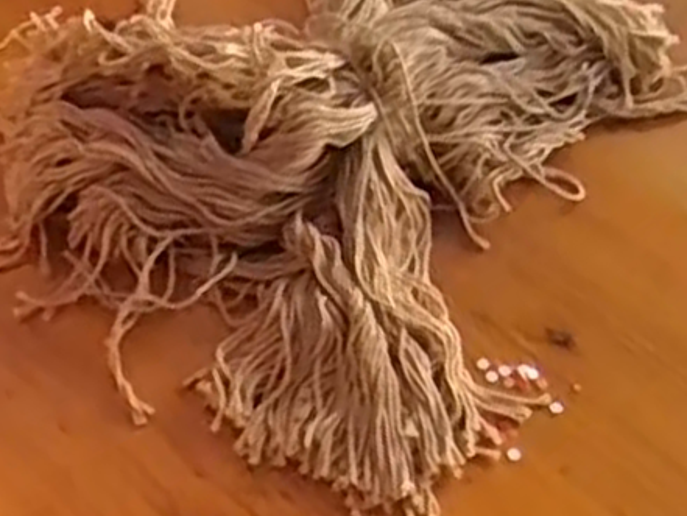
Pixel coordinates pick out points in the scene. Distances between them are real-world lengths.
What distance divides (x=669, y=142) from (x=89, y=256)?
29.6 centimetres

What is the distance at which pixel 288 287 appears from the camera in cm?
48.3

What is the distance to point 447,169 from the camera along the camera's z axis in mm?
527

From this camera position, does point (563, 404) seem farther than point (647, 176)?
No

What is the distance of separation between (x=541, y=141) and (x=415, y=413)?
0.173 metres

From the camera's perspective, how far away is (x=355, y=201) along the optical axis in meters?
0.498

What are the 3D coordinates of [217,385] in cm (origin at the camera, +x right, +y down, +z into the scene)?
(-5.2, 5.3, 46.0)

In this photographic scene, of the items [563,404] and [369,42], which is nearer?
[563,404]

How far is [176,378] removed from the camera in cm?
46.4

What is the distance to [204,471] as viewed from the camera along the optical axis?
17.29 inches

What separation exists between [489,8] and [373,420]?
23.1 cm

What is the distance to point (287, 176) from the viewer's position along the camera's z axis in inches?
19.45

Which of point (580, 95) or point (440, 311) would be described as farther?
point (580, 95)

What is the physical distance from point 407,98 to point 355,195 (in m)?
0.056

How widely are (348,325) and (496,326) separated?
0.235ft

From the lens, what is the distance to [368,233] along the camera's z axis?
49.3 centimetres

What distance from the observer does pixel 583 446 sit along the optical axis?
45.4 centimetres

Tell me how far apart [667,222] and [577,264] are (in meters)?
0.056

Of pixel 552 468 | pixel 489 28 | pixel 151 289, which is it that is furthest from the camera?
pixel 489 28

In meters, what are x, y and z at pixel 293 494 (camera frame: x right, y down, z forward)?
(-0.019, 0.093, 0.435)

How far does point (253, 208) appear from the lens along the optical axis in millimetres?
497

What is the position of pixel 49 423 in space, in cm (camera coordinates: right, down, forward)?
(-12.0, 6.7, 45.3)

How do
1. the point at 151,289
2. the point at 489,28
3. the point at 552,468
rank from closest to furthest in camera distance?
the point at 552,468
the point at 151,289
the point at 489,28
